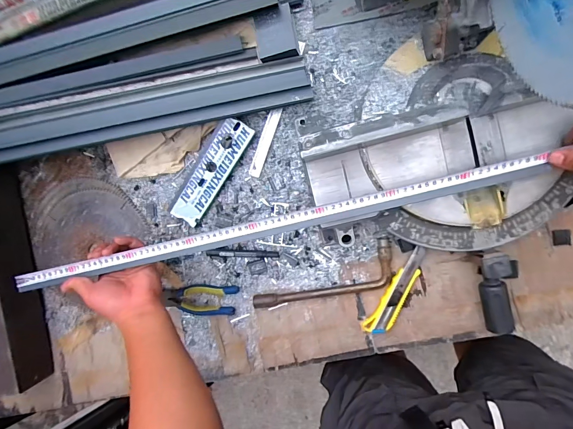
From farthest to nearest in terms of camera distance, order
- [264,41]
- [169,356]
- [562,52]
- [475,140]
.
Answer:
[264,41]
[475,140]
[169,356]
[562,52]

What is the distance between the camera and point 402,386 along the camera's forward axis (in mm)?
653

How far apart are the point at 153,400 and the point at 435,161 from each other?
1.574ft

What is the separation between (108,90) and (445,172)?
0.580m

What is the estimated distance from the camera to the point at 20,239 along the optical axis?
0.669 meters

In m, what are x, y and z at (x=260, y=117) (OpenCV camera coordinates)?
(-0.046, -0.173, 0.598)

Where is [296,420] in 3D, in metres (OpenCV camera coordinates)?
(0.040, 0.839, 1.371)

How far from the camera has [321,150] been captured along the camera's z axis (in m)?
0.451

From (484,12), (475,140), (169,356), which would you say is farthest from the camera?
(475,140)

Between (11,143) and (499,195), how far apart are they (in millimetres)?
779

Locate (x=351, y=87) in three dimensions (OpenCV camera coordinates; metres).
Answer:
(0.107, -0.210, 0.555)

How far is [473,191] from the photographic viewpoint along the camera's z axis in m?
0.506

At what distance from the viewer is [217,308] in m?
0.627

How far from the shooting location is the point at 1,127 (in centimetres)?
57.7

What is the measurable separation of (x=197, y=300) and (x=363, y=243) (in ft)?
1.094

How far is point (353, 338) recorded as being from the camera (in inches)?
23.36

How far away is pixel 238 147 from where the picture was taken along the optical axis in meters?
0.592

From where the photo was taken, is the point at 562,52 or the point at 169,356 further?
the point at 169,356

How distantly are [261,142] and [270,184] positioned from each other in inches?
3.02

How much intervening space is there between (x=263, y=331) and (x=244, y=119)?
390 millimetres

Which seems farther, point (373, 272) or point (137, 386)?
point (373, 272)

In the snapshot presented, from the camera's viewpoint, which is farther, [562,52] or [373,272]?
[373,272]

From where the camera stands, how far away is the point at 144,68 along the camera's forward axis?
1.986 ft
